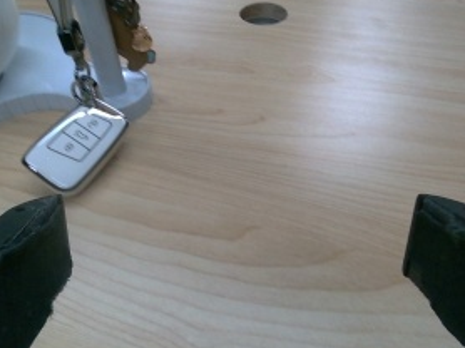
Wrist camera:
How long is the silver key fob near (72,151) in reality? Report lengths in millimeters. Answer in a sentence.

The longest visible dimension of the silver key fob near (72,151) is 64 mm.

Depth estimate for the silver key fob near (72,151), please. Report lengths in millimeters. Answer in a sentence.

The silver key fob near (72,151) appears at a camera distance of 228 mm.

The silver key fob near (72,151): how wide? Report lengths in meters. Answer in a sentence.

Measured across, the silver key fob near (72,151) comes to 0.040 m.

